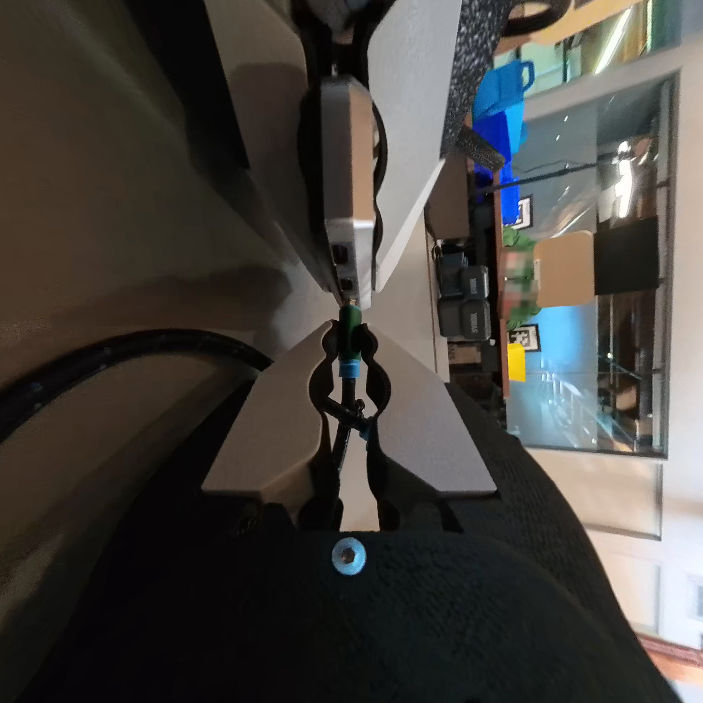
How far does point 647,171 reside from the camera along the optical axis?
293.3 centimetres

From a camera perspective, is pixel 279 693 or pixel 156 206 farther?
pixel 156 206

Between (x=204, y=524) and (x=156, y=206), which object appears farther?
(x=156, y=206)

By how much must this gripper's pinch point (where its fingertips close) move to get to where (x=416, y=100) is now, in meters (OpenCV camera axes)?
(0.020, -0.063, -0.064)

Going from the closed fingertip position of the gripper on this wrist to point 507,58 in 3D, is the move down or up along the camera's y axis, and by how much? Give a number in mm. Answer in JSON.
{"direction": "up", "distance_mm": 3052}

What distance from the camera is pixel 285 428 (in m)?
0.08

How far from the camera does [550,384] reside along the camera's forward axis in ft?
11.59

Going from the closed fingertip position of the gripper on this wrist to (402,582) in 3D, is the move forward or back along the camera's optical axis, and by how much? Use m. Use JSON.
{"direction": "back", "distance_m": 0.106}

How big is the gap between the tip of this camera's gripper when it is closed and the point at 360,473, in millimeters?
122

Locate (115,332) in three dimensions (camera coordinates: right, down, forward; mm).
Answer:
(-64, -5, 80)

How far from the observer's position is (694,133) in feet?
8.73

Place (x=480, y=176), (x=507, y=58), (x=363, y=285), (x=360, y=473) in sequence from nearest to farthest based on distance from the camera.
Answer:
(x=363, y=285) < (x=360, y=473) < (x=480, y=176) < (x=507, y=58)

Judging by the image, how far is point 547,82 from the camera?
314.4 centimetres

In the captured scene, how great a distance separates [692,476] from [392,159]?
4.81 metres

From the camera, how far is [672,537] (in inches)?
126.78

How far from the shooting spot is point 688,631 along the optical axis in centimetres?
328.7

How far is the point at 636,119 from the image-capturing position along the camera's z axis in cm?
291.5

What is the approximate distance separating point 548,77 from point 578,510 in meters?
4.93

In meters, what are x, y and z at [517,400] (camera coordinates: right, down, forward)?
(2.089, 0.615, 3.711)

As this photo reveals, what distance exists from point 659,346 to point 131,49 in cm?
441.7

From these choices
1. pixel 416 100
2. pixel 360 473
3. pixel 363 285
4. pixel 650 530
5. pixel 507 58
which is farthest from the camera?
pixel 650 530

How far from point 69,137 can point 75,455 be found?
7.8 cm

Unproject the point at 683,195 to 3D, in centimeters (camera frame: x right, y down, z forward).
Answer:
(309.8, -145.6, 275.6)

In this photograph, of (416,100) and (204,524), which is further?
(416,100)

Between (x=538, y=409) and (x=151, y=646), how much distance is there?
170.71 inches

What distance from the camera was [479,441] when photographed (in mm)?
75

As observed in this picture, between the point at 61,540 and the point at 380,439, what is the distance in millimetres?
78
